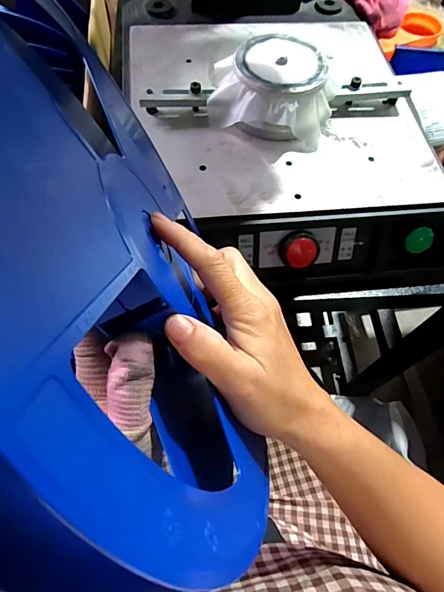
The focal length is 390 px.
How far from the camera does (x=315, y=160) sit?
460 mm

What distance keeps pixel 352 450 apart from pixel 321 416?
31 millimetres

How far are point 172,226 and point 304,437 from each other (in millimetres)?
145

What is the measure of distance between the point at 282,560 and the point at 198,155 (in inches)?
15.94

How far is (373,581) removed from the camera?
0.261m

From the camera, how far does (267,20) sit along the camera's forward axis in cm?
59.1

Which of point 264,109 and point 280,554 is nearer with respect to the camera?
point 280,554

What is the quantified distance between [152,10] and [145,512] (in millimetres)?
705

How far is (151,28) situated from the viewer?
1.844ft

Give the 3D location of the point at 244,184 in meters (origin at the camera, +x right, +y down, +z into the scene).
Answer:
(0.025, -0.124, 0.433)

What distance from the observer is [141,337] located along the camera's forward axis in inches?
7.79

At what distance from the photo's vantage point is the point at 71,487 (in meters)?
0.085

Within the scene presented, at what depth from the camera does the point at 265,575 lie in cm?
28.8

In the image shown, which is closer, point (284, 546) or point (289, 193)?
point (284, 546)

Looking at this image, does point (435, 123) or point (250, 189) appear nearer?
point (250, 189)

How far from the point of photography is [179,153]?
17.76 inches

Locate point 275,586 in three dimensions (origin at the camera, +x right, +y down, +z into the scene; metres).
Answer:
(0.036, 0.198, 0.266)

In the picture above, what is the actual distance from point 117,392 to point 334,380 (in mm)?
944

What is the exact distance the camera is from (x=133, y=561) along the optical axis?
0.310 feet

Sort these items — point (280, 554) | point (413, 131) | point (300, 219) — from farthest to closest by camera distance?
point (413, 131), point (300, 219), point (280, 554)

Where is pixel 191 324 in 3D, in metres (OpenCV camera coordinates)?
(-0.016, 0.015, 0.199)

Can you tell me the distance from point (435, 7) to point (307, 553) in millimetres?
2829

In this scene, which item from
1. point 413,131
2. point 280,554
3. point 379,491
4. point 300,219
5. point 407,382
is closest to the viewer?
point 379,491
